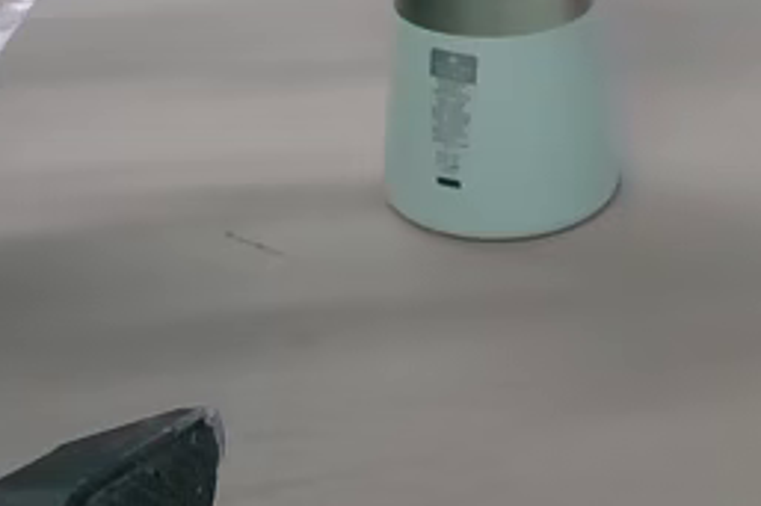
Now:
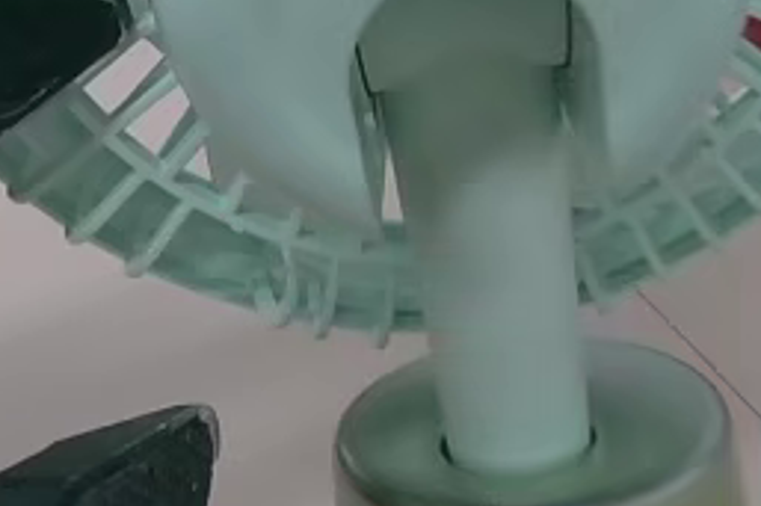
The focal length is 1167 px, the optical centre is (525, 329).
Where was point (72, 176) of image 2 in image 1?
moved
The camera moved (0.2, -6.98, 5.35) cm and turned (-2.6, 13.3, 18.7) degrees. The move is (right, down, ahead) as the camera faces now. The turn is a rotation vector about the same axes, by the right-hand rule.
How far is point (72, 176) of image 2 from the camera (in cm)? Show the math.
Same point in image 1: it moved, so can't triangulate
Depth by eye ≈ 13.7 cm
